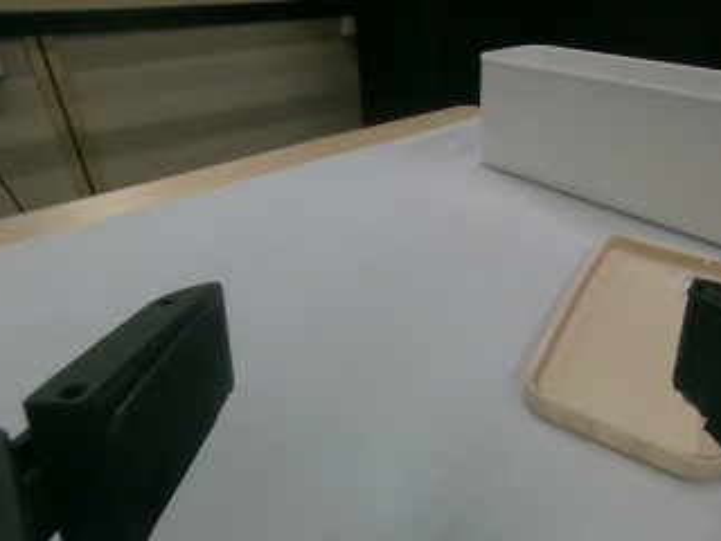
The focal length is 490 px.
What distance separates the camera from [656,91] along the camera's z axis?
0.299 meters

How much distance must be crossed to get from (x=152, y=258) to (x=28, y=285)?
2.57 inches

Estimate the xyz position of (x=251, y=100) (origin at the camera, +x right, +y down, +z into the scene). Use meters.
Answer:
(-0.344, -0.541, 1.590)

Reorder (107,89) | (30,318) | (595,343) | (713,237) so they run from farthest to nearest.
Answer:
1. (107,89)
2. (713,237)
3. (30,318)
4. (595,343)

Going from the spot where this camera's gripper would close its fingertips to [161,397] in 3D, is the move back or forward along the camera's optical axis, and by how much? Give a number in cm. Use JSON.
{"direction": "back", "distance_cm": 4.1}

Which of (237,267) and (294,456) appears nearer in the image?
(294,456)

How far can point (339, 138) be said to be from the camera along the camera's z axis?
567mm

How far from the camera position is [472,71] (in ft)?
4.295

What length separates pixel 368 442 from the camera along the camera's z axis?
198 millimetres

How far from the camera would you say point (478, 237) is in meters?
0.333

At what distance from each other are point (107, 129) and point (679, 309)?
1450mm

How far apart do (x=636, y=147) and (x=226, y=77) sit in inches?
55.60

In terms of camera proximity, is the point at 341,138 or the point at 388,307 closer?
the point at 388,307

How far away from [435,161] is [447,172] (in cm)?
2.9

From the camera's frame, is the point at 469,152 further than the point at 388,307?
Yes

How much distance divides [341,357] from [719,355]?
0.179 metres

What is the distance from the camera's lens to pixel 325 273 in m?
0.300

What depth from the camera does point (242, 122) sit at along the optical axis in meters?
1.606

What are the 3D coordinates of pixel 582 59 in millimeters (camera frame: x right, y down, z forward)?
(196, -187, 416)

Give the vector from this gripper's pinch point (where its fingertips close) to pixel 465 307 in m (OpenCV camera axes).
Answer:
(0.039, 0.013, 0.157)

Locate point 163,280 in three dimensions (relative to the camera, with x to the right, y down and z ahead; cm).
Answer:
(-11.4, 0.6, 29.6)

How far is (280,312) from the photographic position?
270mm

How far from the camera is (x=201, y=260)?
0.315 meters

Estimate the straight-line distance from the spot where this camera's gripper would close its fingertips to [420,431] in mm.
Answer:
108

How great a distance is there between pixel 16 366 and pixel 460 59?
1324mm

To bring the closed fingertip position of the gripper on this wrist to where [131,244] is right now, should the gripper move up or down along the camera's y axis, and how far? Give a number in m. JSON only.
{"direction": "up", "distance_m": 0.024}

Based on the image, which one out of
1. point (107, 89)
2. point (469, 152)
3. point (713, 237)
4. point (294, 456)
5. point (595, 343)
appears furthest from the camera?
point (107, 89)
